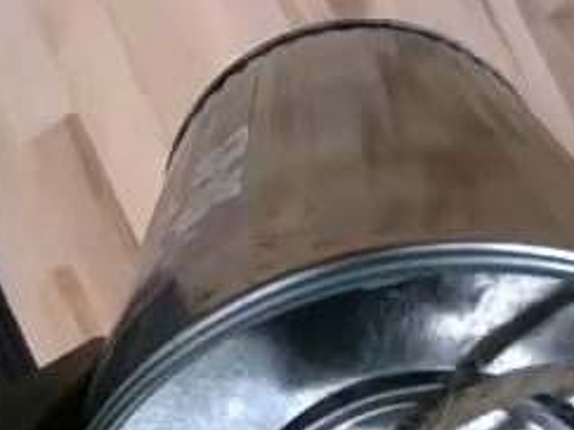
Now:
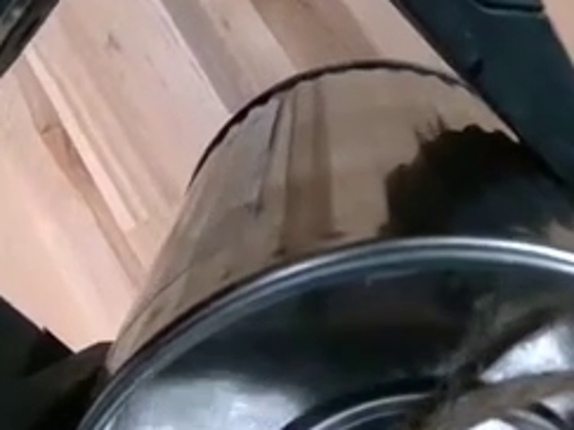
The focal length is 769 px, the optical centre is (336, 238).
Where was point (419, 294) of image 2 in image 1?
moved
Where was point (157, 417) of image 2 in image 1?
moved
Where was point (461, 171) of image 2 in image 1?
moved
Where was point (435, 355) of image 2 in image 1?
moved
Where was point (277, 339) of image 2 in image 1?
moved
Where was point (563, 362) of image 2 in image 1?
moved
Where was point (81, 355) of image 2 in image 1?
on the gripper
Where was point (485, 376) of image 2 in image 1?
moved
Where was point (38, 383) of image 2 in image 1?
on the gripper
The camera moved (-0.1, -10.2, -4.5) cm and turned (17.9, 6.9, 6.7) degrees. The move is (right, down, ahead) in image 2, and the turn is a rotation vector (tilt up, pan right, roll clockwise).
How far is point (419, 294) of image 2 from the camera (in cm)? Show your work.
In image 1: it moved, so can't triangulate
Depth by eye ≈ 7.2 cm
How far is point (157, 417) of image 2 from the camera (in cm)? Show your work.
In image 1: it moved, so can't triangulate
Depth by eye ≈ 7.6 cm
